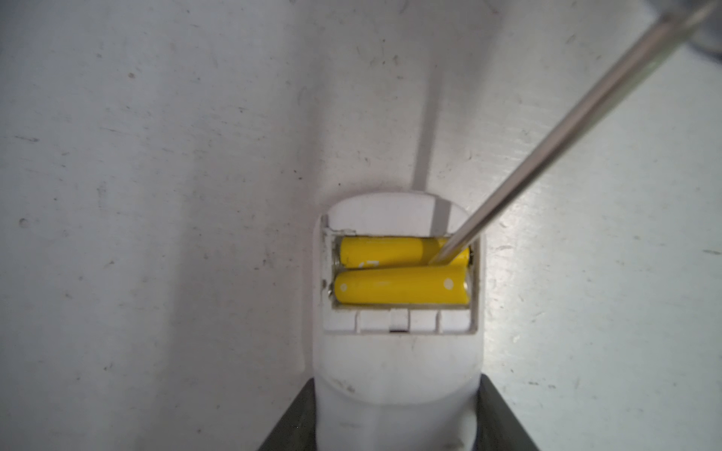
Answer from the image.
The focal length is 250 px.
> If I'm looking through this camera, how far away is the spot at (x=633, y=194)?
approximately 9.4 centimeters
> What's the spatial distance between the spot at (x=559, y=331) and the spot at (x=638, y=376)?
approximately 3.6 centimeters
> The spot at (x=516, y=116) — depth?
approximately 9.3 centimeters
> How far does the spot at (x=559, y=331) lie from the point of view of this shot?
approximately 9.7 centimeters
